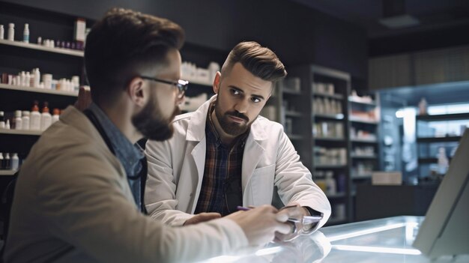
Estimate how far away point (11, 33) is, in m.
3.959
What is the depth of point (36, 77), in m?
4.027
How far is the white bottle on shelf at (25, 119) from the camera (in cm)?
394.3
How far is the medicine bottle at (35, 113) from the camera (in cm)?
400.0
